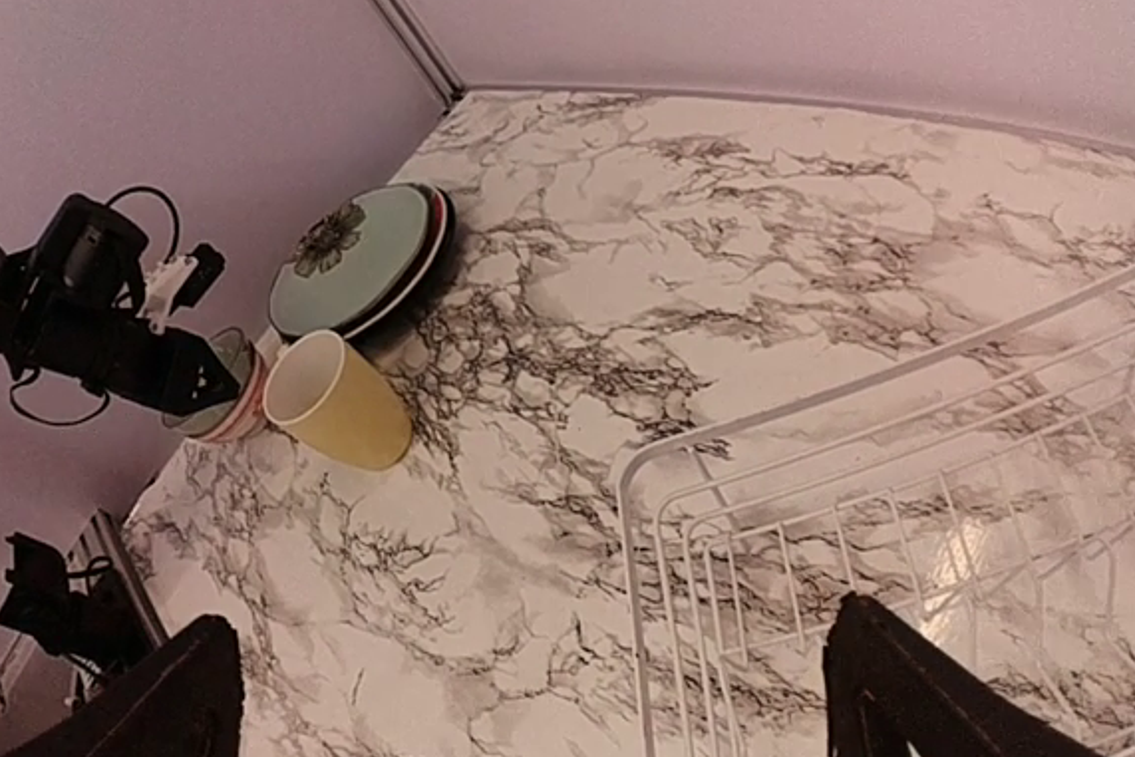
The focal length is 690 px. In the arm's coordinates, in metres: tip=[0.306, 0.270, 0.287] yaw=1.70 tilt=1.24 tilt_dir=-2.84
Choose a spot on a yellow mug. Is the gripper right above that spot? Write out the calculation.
Yellow mug: pixel (328, 398)
Spot straight below the gripper: (779, 754)
Error right in the picture ≈ -0.240 m
Error up in the picture ≈ 0.242 m
Picture right, in the arm's axes = (cos(yaw), sin(yaw)) = (cos(1.70), sin(1.70)) = (-0.129, 0.992)
Picture up, in the arm's axes = (-sin(yaw), cos(yaw)) = (-0.992, -0.129)
Move = error right × picture right + error up × picture up = -0.240 × (-0.129, 0.992) + 0.242 × (-0.992, -0.129) = (-0.209, -0.269) m
New position = tip + move = (0.306, 0.270) + (-0.209, -0.269) = (0.097, 0.001) m
Length of the move = √((-0.209)² + (-0.269)²) = 0.341 m
Lined up (within 0.02 m)? 0.341 ≥ 0.02, so no
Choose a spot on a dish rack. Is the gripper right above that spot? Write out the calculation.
Dish rack: pixel (982, 485)
Spot straight below the gripper: (779, 754)
Error right in the picture ≈ 0.137 m
Error up in the picture ≈ 0.110 m
Picture right, in the arm's axes = (cos(yaw), sin(yaw)) = (cos(1.70), sin(1.70)) = (-0.129, 0.992)
Picture up, in the arm's axes = (-sin(yaw), cos(yaw)) = (-0.992, -0.129)
Move = error right × picture right + error up × picture up = 0.137 × (-0.129, 0.992) + 0.110 × (-0.992, -0.129) = (-0.127, 0.122) m
New position = tip + move = (0.306, 0.270) + (-0.127, 0.122) = (0.179, 0.392) m
Length of the move = √((-0.127)² + 0.122²) = 0.176 m
Lined up (within 0.02 m)? 0.176 ≥ 0.02, so no
